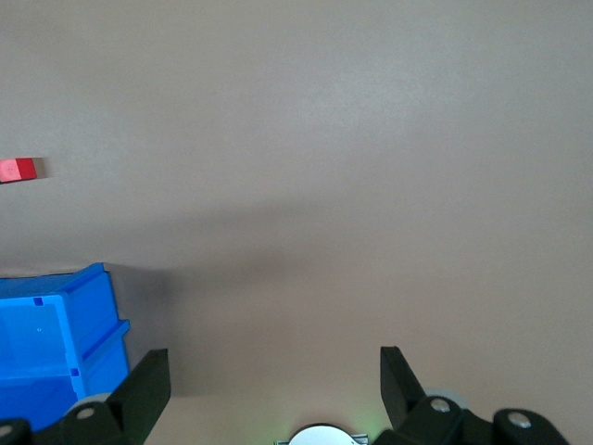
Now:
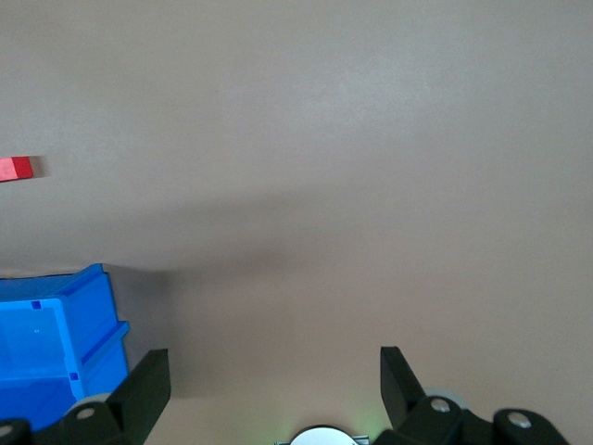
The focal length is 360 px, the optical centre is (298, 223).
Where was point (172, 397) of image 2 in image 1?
[172, 396]
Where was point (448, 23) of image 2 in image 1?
[440, 24]
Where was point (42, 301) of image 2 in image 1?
[43, 298]
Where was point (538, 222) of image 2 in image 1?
[533, 219]
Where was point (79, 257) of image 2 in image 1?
[80, 256]
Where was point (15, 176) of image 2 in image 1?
[18, 177]
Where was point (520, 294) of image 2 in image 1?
[516, 291]
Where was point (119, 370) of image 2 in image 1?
[120, 368]
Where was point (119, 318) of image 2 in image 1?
[120, 316]
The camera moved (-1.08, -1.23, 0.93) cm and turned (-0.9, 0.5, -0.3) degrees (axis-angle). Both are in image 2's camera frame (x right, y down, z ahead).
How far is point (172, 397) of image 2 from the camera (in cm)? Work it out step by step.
Match in image 1: (172, 396)
Lens distortion: small
Without the rotation = (172, 396) rotated by (0.9, -0.5, 0.3) degrees = (169, 389)
Parallax in y = 389 − 397 = -8 px, too small to triangulate
Depth ≈ 69.6 cm
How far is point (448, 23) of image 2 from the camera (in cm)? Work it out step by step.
Match in image 1: (440, 24)
Lens distortion: small
Without the rotation = (440, 24) rotated by (0.9, -0.5, 0.3) degrees = (439, 18)
Parallax in x = 439 − 448 = -9 px, too small to triangulate
Depth ≈ 52.6 cm
